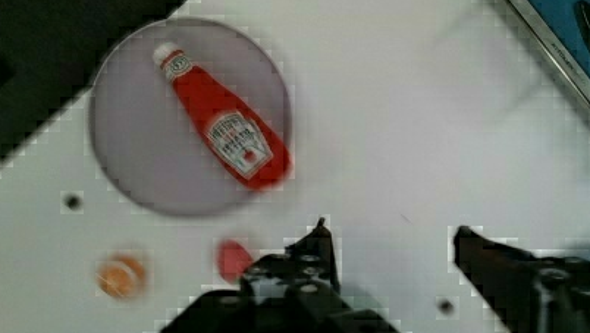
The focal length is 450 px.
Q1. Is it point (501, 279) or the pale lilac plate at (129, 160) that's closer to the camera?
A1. Point (501, 279) is closer.

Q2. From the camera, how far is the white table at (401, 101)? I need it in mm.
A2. Roughly 547 mm from the viewpoint.

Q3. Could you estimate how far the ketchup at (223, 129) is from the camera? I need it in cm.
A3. Roughly 51 cm.

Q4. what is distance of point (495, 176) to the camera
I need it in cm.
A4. Roughly 54 cm.

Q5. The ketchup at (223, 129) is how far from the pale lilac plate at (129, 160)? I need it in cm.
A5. ~13 cm

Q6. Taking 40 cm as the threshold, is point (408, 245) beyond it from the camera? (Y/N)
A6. Y

